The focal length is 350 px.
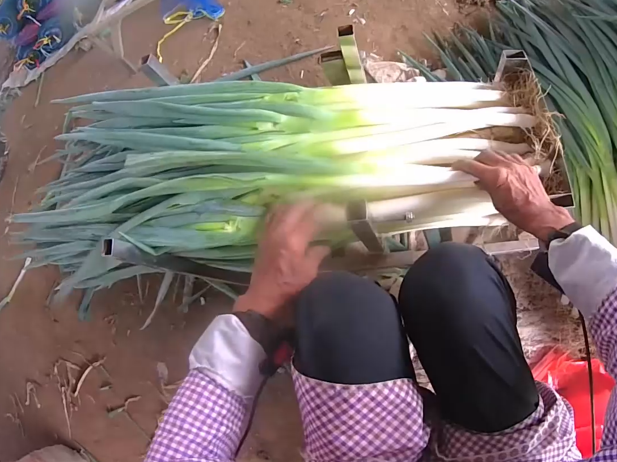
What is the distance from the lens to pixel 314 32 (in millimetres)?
1055

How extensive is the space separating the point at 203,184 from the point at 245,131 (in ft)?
0.413

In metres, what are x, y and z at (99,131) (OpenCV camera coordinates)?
(-0.425, -0.198, 0.587)

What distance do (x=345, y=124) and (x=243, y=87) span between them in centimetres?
17.9

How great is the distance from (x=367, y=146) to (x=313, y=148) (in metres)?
0.081

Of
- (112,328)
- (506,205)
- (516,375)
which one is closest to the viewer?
(516,375)

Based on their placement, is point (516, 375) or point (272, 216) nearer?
point (516, 375)

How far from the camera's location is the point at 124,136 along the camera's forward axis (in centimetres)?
56.8

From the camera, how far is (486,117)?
47.0 centimetres

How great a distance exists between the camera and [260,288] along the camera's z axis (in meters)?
0.420

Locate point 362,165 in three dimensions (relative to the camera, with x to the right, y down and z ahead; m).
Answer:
(0.077, -0.096, 0.500)

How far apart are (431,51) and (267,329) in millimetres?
913

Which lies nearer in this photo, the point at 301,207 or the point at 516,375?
the point at 516,375

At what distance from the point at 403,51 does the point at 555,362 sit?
950mm

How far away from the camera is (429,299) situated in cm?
31.2

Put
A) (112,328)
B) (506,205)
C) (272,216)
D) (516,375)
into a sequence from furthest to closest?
(112,328), (272,216), (506,205), (516,375)

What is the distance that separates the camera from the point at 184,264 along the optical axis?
0.610m

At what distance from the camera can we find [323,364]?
300 millimetres

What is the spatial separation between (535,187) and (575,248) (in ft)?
0.386

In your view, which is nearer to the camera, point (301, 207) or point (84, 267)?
point (301, 207)

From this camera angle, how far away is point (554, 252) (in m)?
0.320

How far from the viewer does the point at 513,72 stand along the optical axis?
0.488 meters

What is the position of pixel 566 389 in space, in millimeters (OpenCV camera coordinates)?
(624, 397, 622)
